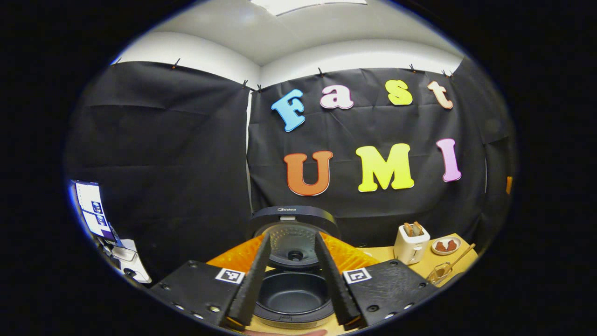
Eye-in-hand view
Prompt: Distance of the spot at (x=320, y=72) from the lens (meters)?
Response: 0.951

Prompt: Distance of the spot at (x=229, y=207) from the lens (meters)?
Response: 0.921

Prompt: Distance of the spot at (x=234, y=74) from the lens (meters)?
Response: 1.303

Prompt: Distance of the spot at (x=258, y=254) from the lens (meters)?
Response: 0.103

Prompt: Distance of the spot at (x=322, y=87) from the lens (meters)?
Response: 0.970

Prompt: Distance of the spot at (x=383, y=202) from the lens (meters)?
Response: 0.689

